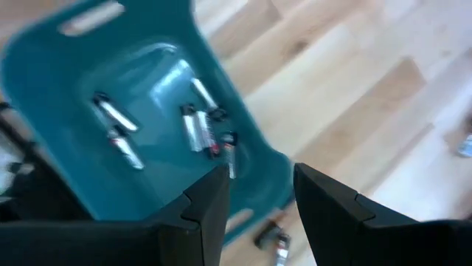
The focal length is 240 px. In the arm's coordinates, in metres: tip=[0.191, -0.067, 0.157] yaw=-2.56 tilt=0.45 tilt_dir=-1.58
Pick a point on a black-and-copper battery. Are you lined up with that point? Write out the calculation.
Black-and-copper battery: at (209, 142)
Going straight down, the gripper lands at: (211, 156)
Error right in the image ≈ -0.004 m
Error up in the image ≈ 0.014 m
Image right, in the arm's axes = (cos(yaw), sin(yaw)) = (cos(-2.56), sin(-2.56)) = (-0.836, -0.549)
Image up, in the arm's axes = (-sin(yaw), cos(yaw)) = (0.549, -0.836)
Move = error right * image right + error up * image up = -0.004 * (-0.836, -0.549) + 0.014 * (0.549, -0.836) = (0.011, -0.010) m
Goal = tip + move = (0.191, -0.067) + (0.011, -0.010) = (0.202, -0.077) m
Distance to move = sqrt(0.011^2 + (-0.010)^2) = 0.015 m
Lined up (within 0.02 m)? 0.015 < 0.02, so yes
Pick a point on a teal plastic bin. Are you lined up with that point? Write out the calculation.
Teal plastic bin: at (135, 59)
Going straight down, the gripper lands at: (211, 156)
Error right in the image ≈ -0.079 m
Error up in the image ≈ 0.100 m
Image right, in the arm's axes = (cos(yaw), sin(yaw)) = (cos(-2.56), sin(-2.56)) = (-0.836, -0.549)
Image up, in the arm's axes = (-sin(yaw), cos(yaw)) = (0.549, -0.836)
Move = error right * image right + error up * image up = -0.079 * (-0.836, -0.549) + 0.100 * (0.549, -0.836) = (0.121, -0.040) m
Goal = tip + move = (0.191, -0.067) + (0.121, -0.040) = (0.312, -0.107) m
Distance to move = sqrt(0.121^2 + (-0.040)^2) = 0.127 m
Lined up (within 0.02 m)? 0.127 >= 0.02, so no
